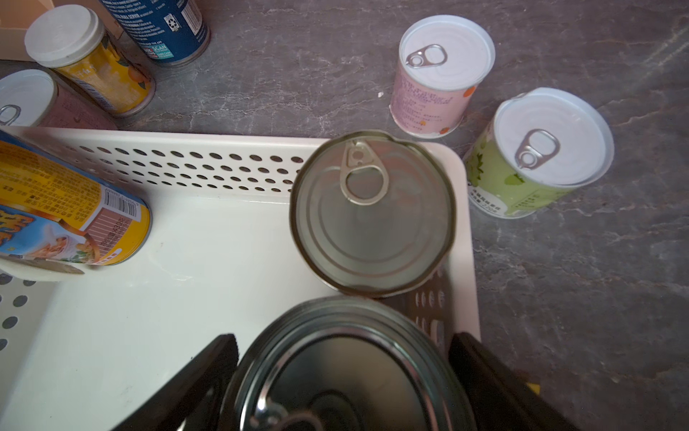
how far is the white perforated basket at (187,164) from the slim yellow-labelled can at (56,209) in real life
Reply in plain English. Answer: Measured in 3D, the distance from the slim yellow-labelled can at (56,209) to the white perforated basket at (187,164) is 84 mm.
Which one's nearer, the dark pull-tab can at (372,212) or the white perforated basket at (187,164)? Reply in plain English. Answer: Measured from the camera, the closer of the dark pull-tab can at (372,212) and the white perforated basket at (187,164) is the dark pull-tab can.
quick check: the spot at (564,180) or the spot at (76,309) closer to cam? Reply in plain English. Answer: In this photo, of the spot at (564,180) and the spot at (76,309), the one closer to the camera is the spot at (564,180).
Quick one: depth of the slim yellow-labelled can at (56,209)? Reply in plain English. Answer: The slim yellow-labelled can at (56,209) lies at roughly 162 mm from the camera.
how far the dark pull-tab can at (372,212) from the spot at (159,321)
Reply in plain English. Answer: As the crow flies, the dark pull-tab can at (372,212) to the spot at (159,321) is 208 mm.
